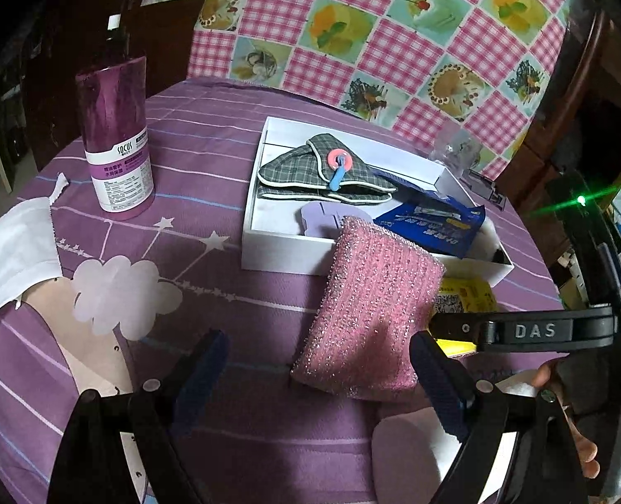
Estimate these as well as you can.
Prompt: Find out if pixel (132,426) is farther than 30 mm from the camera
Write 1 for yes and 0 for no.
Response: 1

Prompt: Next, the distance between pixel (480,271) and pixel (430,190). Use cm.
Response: Roughly 17.9 cm.

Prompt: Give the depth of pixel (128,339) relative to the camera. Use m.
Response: Its depth is about 0.119 m.

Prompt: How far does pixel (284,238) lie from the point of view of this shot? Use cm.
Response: It's roughly 15.4 cm from the lens.

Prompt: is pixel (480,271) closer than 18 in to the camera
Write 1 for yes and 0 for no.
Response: 1

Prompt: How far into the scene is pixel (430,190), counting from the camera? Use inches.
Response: 13.4 in or so.

